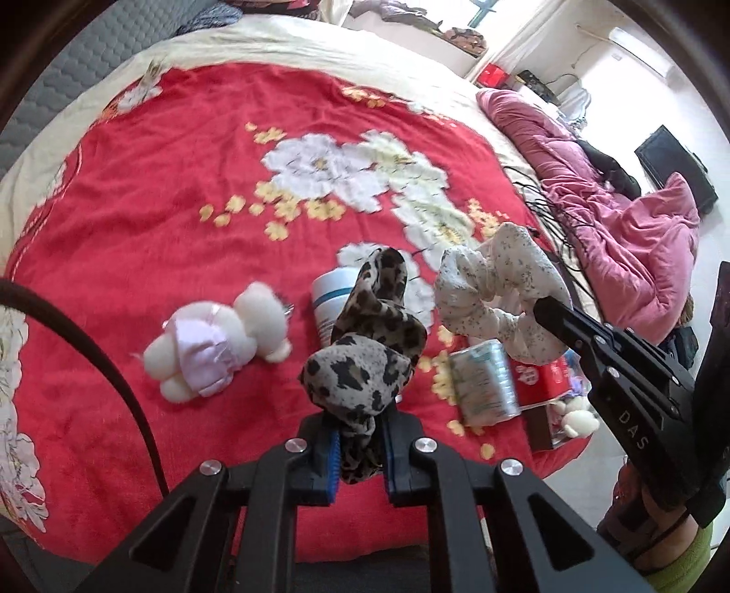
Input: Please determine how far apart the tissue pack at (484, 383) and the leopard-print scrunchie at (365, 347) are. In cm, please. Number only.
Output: 19.5
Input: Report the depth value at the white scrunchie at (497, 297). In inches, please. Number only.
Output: 6.7
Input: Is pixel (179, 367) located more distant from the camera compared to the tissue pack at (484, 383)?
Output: nope
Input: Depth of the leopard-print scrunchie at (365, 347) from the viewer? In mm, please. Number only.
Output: 87
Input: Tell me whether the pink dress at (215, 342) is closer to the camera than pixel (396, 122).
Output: yep
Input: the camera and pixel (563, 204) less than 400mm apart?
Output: nope
